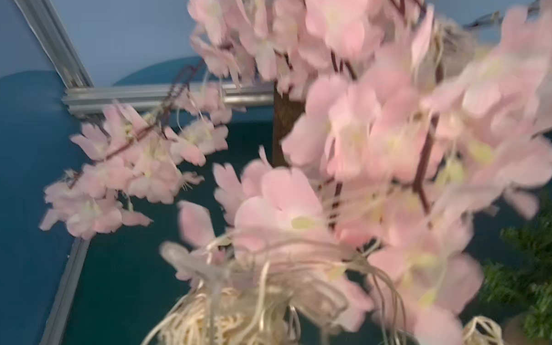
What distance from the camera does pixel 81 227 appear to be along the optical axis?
9.26 inches

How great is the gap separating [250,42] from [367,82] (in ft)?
0.464

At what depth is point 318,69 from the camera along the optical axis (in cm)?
22.5

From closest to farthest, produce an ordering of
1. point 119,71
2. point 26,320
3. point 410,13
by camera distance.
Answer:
point 410,13 < point 26,320 < point 119,71

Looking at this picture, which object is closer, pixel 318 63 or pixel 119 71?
pixel 318 63

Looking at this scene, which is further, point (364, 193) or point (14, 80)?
point (14, 80)

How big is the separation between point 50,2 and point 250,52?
42.0cm

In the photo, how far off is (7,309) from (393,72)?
508 millimetres

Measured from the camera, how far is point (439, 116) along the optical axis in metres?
0.121

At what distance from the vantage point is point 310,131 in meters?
0.136

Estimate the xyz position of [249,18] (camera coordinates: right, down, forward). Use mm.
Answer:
(-19, -100, 232)

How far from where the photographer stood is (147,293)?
397mm

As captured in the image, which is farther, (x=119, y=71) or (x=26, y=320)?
(x=119, y=71)

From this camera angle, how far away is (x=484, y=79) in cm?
11.7

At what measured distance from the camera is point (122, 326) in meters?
0.371

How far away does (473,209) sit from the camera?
115 mm

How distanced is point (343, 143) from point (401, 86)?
0.095 feet

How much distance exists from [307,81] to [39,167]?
17.70 inches

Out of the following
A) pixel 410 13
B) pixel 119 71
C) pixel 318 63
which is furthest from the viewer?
pixel 119 71

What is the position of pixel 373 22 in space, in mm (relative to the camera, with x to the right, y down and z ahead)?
(56, -80, 193)

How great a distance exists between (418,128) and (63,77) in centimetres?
60.5

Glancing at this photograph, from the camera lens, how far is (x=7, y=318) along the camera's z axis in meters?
0.367

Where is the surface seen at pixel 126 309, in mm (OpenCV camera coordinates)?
(-199, 171, 384)
